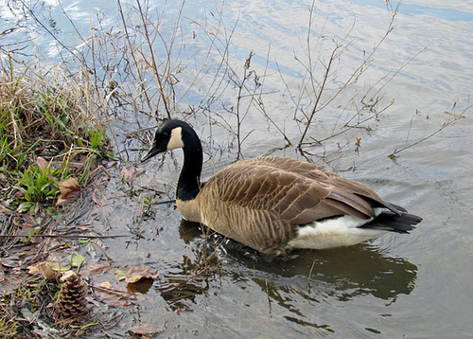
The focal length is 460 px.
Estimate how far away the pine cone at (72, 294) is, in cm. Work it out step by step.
Opposite edges: (72, 271), (72, 317)
Actual size ≈ 36.6 cm
Size in pixels = 317 - 271 = 46 px
Depth = focal length * actual size / size in pixels = 460 * 36.6 / 46 = 366.0 cm
